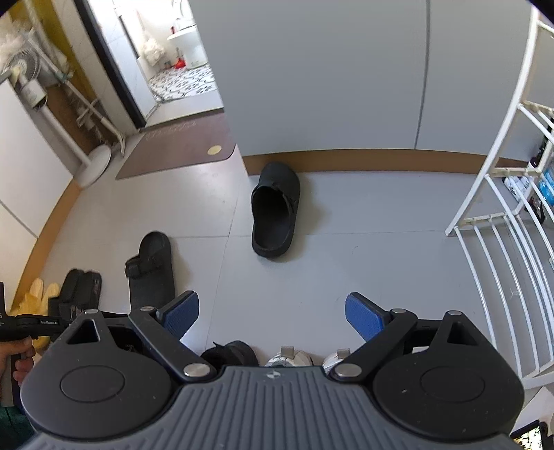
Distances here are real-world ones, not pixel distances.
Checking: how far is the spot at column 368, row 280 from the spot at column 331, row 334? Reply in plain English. Roughly 0.144 m in a straight line.
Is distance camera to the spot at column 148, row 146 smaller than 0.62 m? no
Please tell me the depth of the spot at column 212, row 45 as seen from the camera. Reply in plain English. I'd say 0.432 m.
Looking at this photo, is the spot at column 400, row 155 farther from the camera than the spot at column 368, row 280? yes
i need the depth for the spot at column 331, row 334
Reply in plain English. It's about 0.479 m away.
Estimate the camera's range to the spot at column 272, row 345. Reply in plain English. The spot at column 272, row 345 sits about 0.489 m away.
